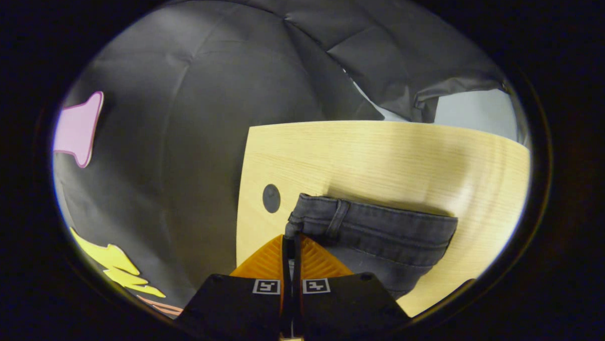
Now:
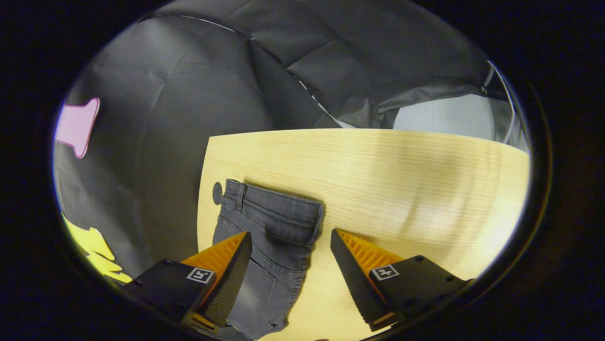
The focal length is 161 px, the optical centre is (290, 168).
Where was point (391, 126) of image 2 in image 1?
[431, 115]
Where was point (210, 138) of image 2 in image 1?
[251, 129]
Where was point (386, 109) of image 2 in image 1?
[426, 97]
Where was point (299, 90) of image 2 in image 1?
[341, 75]
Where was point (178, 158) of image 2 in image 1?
[212, 155]
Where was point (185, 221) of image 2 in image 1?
[223, 232]
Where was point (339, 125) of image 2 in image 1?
[380, 113]
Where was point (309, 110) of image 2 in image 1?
[351, 98]
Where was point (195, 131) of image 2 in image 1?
[231, 121]
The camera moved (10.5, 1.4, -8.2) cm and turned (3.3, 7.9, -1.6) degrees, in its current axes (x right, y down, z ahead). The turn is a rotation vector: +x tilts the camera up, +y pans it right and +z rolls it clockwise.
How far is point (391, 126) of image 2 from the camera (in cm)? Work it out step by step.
Match in image 1: (431, 115)
Lens distortion: too large to triangulate
Depth by eye ≈ 78.0 cm
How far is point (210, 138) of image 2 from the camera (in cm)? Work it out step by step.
Match in image 1: (251, 129)
Lens distortion: too large to triangulate
Depth by eye ≈ 44.0 cm
